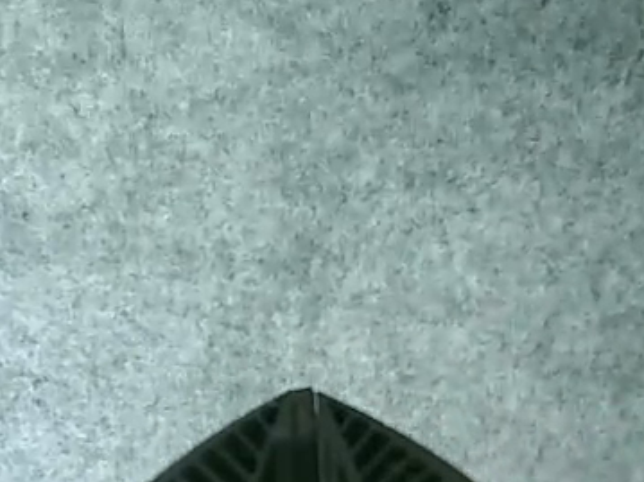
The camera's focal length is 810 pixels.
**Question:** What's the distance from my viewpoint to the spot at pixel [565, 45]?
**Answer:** roughly 0.183 meters

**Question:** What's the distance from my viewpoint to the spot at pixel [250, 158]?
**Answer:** roughly 0.193 meters

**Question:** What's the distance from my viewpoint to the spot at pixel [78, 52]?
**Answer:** roughly 0.190 meters

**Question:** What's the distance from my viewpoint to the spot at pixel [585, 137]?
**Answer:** roughly 0.188 meters

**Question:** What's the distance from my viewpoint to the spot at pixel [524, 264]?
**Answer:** roughly 0.196 meters

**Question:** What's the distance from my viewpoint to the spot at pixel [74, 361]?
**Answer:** roughly 0.209 meters

